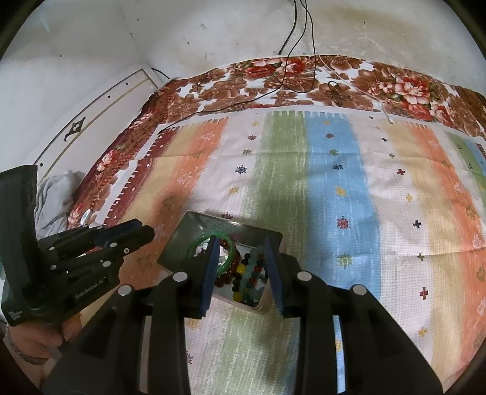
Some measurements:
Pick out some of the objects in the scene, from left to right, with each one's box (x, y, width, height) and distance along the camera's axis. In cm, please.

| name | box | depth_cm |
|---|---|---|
| metal tray | [158, 211, 125, 100] | 27.2 |
| green bangle | [187, 232, 48, 44] | 25.2 |

